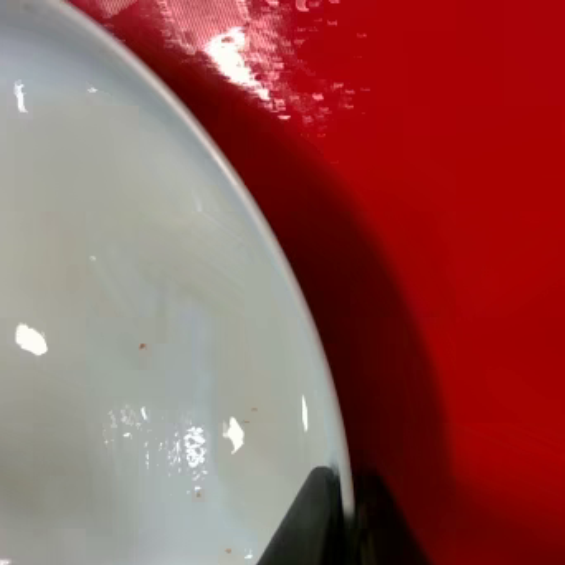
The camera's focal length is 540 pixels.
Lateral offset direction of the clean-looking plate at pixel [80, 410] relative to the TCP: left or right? Left
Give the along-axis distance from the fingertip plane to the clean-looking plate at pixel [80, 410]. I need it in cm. 3 centimetres
